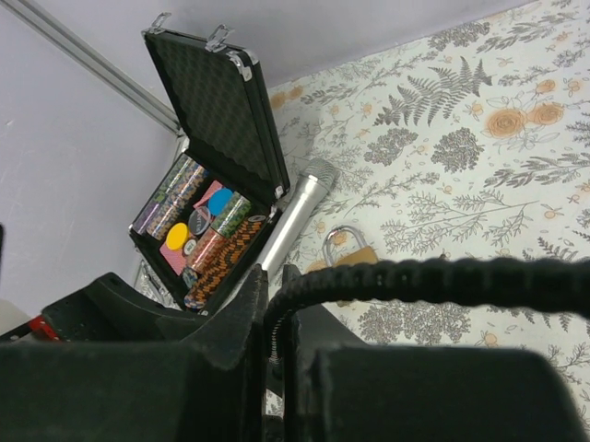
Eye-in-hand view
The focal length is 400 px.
In the actual world, the spot at pixel [438, 328] is how far from the spot at pixel [400, 160] in centimetres?
Answer: 22.2 centimetres.
In the actual world, the spot at pixel [261, 18] is how far from the spot at pixel [107, 117] in centimetres?
Answer: 38.2 centimetres.
In the actual world, the spot at pixel [42, 182] is how far from the spot at pixel [84, 193] in centimetres?
Answer: 7.7 centimetres.
Roughly how much farther back than the spot at pixel [438, 328] is the spot at pixel [84, 193] in centimetres?
Answer: 32.0 centimetres.
Compute the depth of the spot at pixel [261, 18] in camera coordinates. Give it in centimetres.
Answer: 62.4 centimetres.
The spot at pixel [241, 112] vs the spot at pixel [42, 182], which is nearer the lens?
Answer: The spot at pixel [241, 112].
Give me the depth of the spot at pixel [107, 117]. Give it in centimetres.
Answer: 79.0 centimetres.
the depth at the spot at pixel [400, 160] in centimetres?
Answer: 53.2 centimetres.
